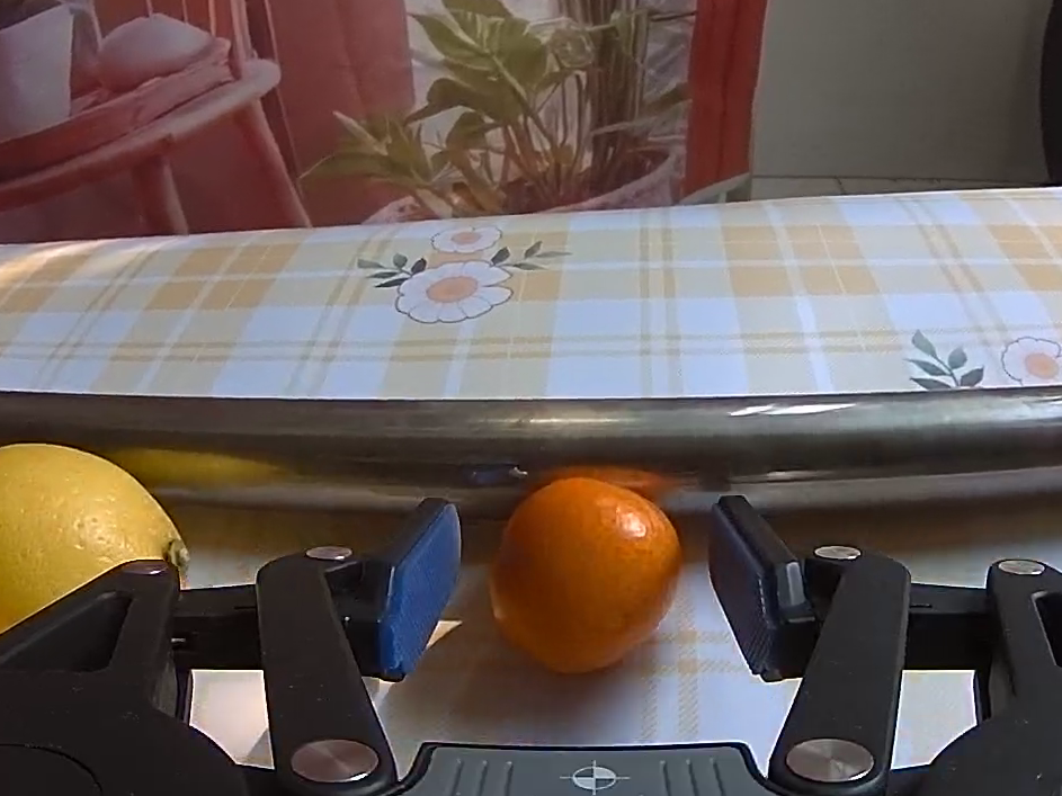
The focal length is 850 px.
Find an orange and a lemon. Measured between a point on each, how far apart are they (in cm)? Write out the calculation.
Orange: pixel (588, 554), depth ≈ 14.8 cm
Lemon: pixel (25, 524), depth ≈ 13.4 cm
Difference across the image ≈ 11.0 cm
Depth difference = 14.8 - 13.4 = 1.4 cm
Straight-line distance = √(difference across the image² + depth difference²) = √(11.0² + 1.4²) = 11.1 cm
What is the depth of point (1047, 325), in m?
0.241
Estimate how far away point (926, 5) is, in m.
1.103
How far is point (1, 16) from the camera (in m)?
0.450
